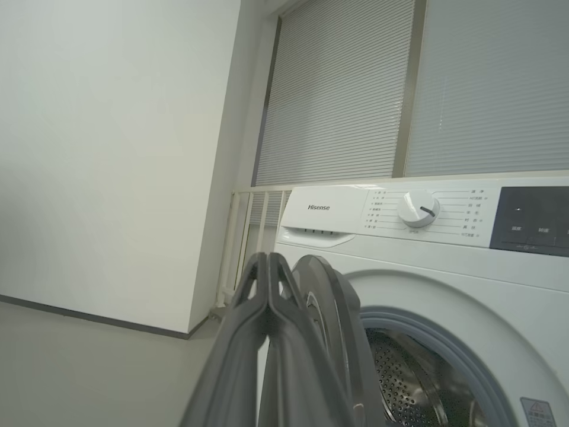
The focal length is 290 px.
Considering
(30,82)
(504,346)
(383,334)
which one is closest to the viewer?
(504,346)

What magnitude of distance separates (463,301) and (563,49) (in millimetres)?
1131

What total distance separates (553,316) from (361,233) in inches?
9.70

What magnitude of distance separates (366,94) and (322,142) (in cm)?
31.0

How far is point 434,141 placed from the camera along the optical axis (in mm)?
1203

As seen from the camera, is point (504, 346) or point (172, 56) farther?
point (172, 56)

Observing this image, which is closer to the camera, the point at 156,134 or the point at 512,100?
the point at 512,100

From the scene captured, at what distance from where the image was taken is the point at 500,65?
3.586 ft

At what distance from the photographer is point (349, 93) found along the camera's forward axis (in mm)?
1502

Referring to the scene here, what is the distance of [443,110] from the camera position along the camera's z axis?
1.203 meters

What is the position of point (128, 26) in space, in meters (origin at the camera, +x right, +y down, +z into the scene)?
(-0.782, -0.947, 1.369)

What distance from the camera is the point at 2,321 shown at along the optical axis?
122.5 cm

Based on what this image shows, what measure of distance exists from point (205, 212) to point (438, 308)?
1.198 metres

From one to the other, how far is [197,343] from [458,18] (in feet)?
6.196

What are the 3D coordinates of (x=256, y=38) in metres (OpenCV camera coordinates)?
(-0.167, -1.077, 1.753)

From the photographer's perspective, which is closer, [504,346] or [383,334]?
[504,346]

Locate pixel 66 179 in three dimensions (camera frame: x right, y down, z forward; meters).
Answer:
(-1.104, -0.170, 1.366)

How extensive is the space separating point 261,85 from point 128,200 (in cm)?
110.2

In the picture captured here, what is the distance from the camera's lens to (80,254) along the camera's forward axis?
1383 mm

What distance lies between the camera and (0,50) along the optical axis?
4.323ft

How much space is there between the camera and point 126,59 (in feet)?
4.502

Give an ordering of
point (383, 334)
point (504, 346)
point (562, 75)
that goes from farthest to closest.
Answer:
point (562, 75) > point (383, 334) > point (504, 346)

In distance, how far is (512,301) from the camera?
34.1 centimetres
